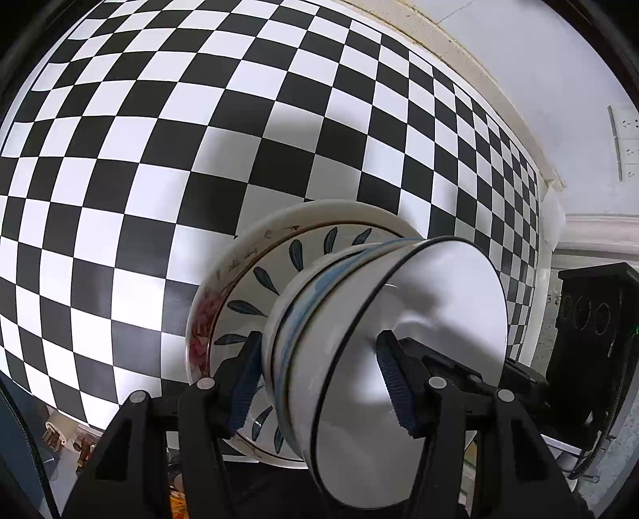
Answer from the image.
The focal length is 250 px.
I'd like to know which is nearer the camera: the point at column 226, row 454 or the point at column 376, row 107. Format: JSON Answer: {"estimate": "point at column 226, row 454"}
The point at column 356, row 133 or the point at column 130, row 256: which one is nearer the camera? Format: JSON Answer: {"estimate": "point at column 130, row 256"}
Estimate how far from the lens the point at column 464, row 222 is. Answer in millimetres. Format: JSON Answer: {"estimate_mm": 253}
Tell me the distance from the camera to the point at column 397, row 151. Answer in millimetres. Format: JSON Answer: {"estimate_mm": 209}
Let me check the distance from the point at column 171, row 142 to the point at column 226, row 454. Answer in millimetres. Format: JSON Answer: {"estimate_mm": 261}
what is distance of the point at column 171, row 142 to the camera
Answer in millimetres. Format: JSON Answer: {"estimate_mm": 137}
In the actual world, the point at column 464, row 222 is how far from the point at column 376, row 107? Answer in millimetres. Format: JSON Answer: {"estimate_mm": 165}
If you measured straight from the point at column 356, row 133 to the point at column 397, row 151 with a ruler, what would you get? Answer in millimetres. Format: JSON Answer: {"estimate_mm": 46}
